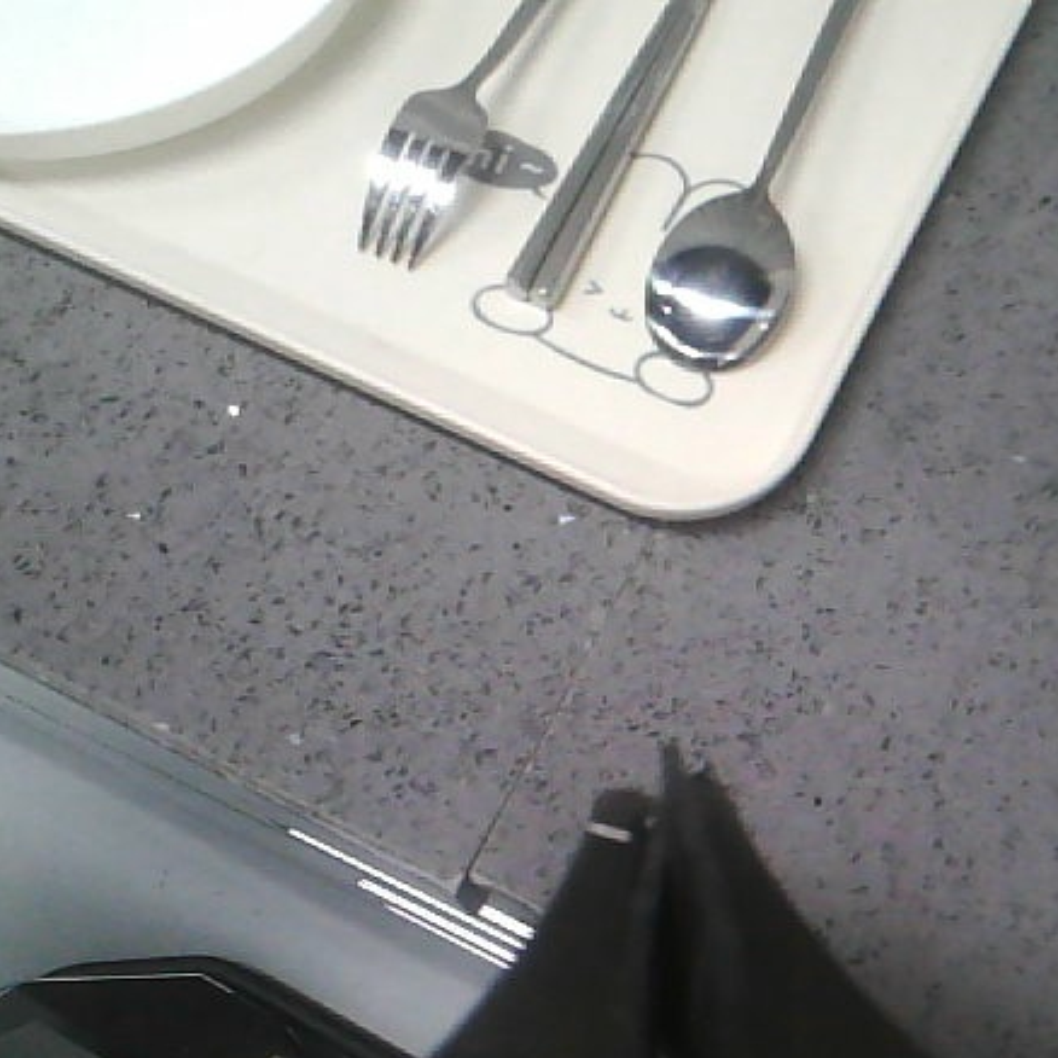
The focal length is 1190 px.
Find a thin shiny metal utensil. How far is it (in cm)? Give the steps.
Location: (436, 134)
Edges: (407, 102), (481, 139)
Size in the image = sqrt((481 - 407)**2 + (139 - 102)**2) = 83 px
Physical size ~ 2.2 cm
Depth = focal length * physical size / size in the image = 1190 * 2.2 / 83 = 31.5 cm
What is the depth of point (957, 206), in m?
0.33
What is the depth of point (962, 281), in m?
0.32
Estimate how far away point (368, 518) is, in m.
0.29
